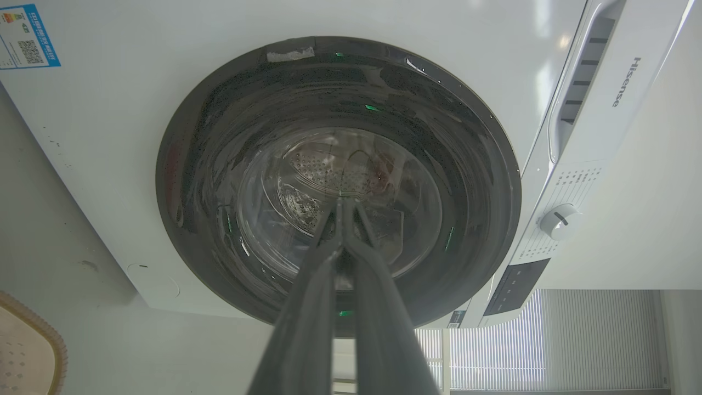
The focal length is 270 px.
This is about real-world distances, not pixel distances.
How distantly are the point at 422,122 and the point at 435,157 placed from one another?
0.052 m

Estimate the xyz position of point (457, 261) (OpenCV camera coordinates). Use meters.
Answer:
(0.163, 0.109, 0.408)

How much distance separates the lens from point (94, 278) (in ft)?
1.689

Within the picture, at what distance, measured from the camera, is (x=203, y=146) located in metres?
0.335

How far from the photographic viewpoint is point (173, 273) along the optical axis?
0.537 metres

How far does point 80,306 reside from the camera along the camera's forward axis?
485mm

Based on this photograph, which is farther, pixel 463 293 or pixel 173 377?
pixel 173 377

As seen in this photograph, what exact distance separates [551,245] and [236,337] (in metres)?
1.128

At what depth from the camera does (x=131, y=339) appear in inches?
23.49

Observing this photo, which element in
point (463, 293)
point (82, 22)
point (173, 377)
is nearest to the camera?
point (82, 22)

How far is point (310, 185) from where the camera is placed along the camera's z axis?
1.424ft

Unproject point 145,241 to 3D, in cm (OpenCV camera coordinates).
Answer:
(-37.9, 9.5, 48.9)

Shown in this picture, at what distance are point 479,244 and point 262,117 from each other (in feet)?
1.108

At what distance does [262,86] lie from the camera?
11.44 inches

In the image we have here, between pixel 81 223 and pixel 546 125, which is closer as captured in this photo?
pixel 546 125

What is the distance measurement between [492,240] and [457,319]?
0.296 meters

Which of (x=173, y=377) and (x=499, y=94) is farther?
(x=173, y=377)

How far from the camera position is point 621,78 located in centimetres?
29.0

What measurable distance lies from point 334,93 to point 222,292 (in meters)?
0.378

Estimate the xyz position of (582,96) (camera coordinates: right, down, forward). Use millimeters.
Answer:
(269, -109, 301)

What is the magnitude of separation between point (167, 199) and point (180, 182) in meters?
0.037

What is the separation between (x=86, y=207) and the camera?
17.98 inches

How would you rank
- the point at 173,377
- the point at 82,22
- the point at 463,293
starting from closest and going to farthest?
the point at 82,22 < the point at 463,293 < the point at 173,377
